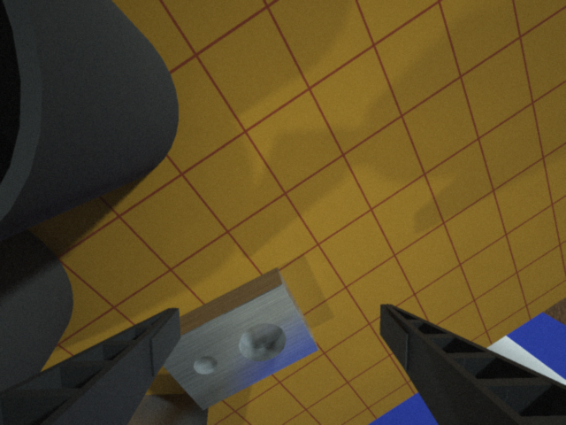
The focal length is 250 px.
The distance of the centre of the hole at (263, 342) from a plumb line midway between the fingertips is 4 cm.
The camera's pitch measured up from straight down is 20 degrees.
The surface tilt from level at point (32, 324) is 85 degrees.
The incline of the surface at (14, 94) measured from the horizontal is 0 degrees.
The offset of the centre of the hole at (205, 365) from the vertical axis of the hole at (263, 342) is 4 cm.
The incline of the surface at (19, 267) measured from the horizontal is 83 degrees.
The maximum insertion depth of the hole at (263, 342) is 1 cm.
